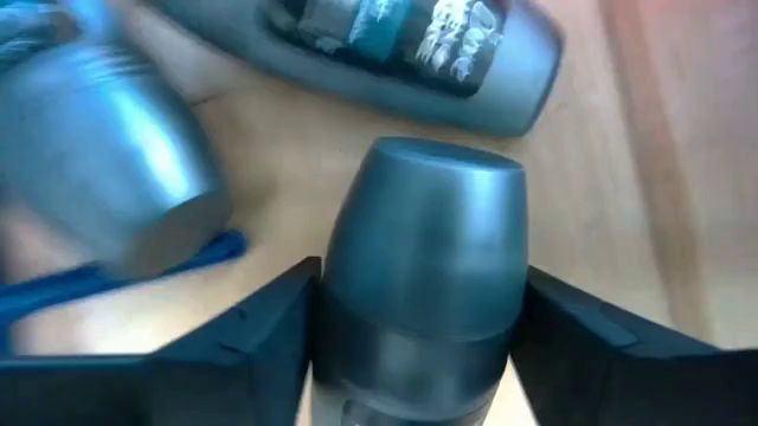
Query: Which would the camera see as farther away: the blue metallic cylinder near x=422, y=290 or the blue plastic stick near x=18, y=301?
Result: The blue plastic stick
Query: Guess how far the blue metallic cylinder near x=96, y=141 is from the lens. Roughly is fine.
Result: 8 centimeters
